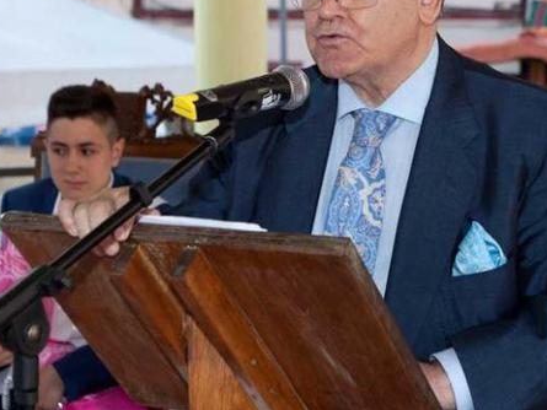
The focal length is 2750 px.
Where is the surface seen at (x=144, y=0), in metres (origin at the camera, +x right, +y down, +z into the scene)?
(-1.74, -2.77, 37.11)

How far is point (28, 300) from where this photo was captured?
11.2 feet

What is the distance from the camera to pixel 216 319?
11.5ft

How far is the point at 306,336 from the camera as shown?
3.51m

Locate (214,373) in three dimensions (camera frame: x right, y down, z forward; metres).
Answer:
(-0.08, 0.22, 3.60)

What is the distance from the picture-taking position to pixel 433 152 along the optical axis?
3953 millimetres

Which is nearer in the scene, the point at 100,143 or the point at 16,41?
the point at 100,143

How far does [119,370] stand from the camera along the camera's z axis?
157 inches

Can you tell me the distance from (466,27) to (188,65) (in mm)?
22754

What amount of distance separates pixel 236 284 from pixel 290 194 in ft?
2.13

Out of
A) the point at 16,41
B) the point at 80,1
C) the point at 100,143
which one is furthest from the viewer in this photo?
the point at 80,1

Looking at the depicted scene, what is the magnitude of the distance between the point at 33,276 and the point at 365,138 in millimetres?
844

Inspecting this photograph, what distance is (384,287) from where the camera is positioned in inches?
155

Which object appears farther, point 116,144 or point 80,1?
point 80,1

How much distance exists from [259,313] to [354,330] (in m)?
0.17

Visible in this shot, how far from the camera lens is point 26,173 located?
10.7m

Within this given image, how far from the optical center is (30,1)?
14.5 metres

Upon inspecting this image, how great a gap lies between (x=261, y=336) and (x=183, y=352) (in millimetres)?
178

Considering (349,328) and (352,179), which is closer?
(349,328)

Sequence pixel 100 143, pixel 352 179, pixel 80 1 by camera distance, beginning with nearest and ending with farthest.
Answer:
pixel 352 179 → pixel 100 143 → pixel 80 1

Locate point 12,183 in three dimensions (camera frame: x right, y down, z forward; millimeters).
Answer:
(-2918, -241, 30760)

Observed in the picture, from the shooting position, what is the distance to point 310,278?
332cm

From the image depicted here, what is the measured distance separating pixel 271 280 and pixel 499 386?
1.51 feet
